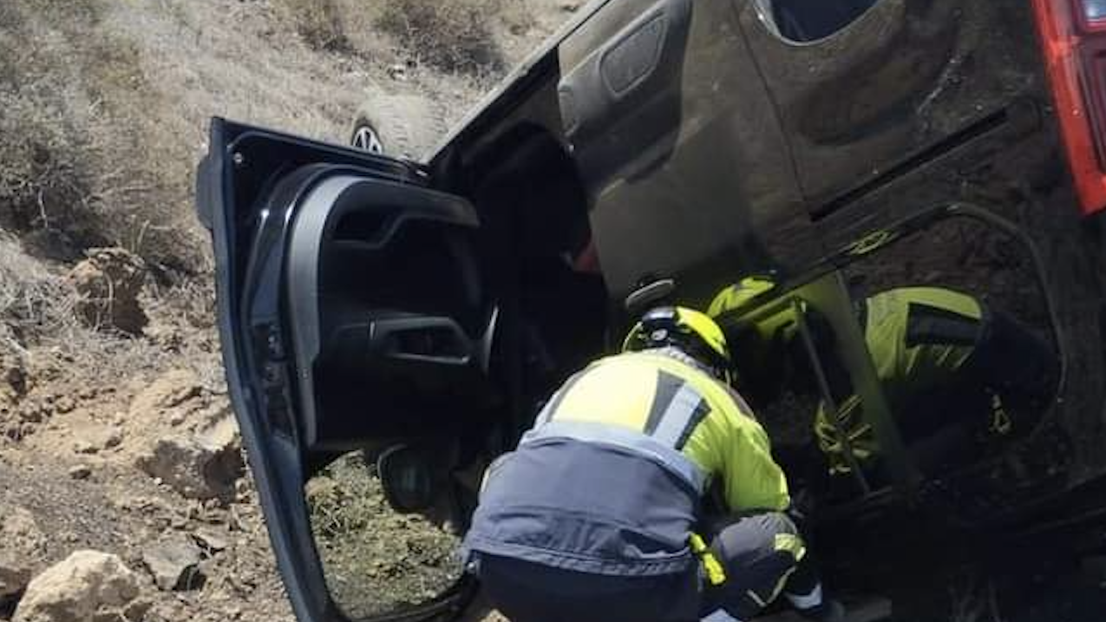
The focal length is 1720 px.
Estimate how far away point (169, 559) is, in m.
4.75
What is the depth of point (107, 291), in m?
6.23
